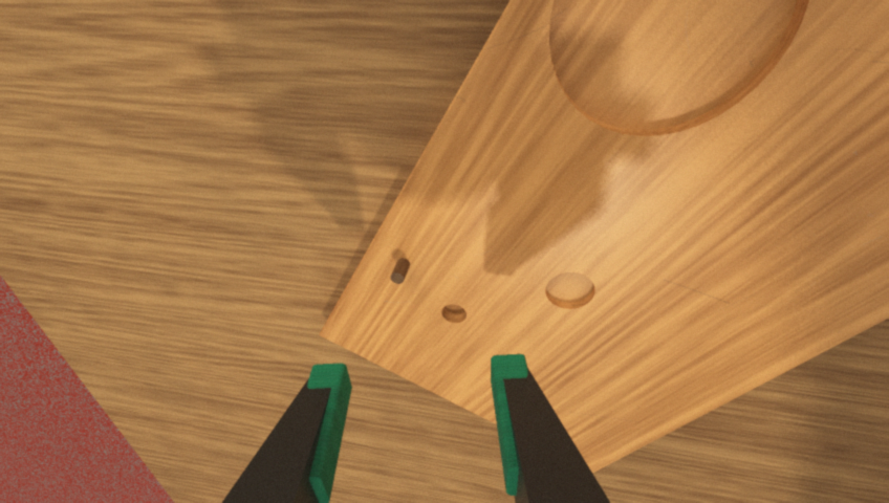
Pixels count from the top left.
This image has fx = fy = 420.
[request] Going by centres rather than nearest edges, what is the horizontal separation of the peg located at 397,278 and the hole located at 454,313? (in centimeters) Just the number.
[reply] 2.8
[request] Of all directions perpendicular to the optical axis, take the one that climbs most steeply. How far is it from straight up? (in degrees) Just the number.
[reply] 54
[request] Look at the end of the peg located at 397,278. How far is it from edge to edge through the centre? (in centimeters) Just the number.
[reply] 0.5
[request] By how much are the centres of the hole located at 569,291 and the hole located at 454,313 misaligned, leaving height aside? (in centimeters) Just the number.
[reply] 4.3
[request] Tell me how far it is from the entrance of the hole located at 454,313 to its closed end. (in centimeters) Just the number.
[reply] 0.5
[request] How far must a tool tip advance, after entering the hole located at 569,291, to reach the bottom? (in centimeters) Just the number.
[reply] 0.3
